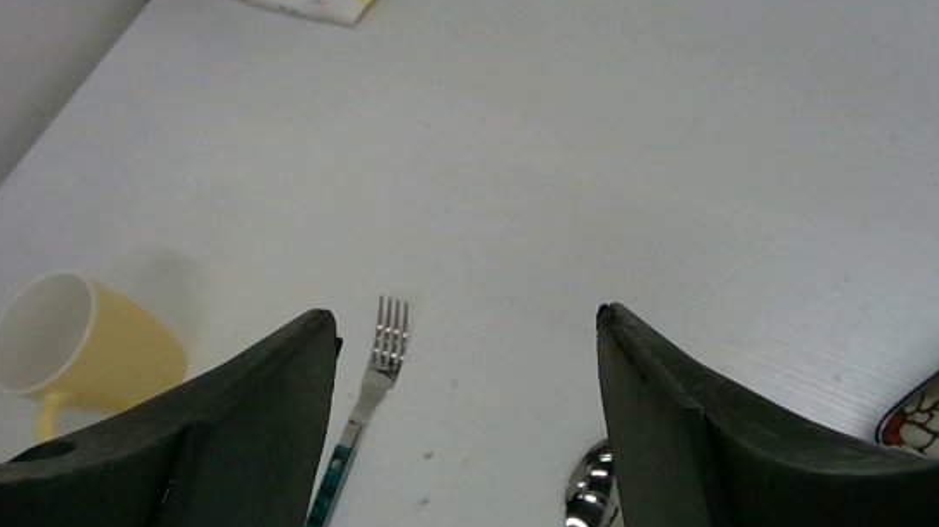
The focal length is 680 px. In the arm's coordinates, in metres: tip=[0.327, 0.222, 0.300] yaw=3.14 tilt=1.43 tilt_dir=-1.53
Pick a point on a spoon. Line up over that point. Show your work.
Spoon: at (586, 502)
Spot straight below the gripper: (621, 516)
Gap right in the picture ≈ -0.016 m
Gap up in the picture ≈ 0.005 m
Picture right, in the arm's axes = (cos(yaw), sin(yaw)) = (cos(3.14), sin(3.14)) = (-1.000, 0.002)
Picture up, in the arm's axes = (-sin(yaw), cos(yaw)) = (-0.002, -1.000)
Move = gap right × picture right + gap up × picture up = -0.016 × (-1.000, 0.002) + 0.005 × (-0.002, -1.000) = (0.016, -0.005) m
Target = tip + move = (0.327, 0.222) + (0.016, -0.005) = (0.343, 0.217) m
Distance to move = √(0.016² + (-0.005)²) = 0.017 m
Lined up before moving (within 0.02 m)? 0.017 < 0.02, so yes
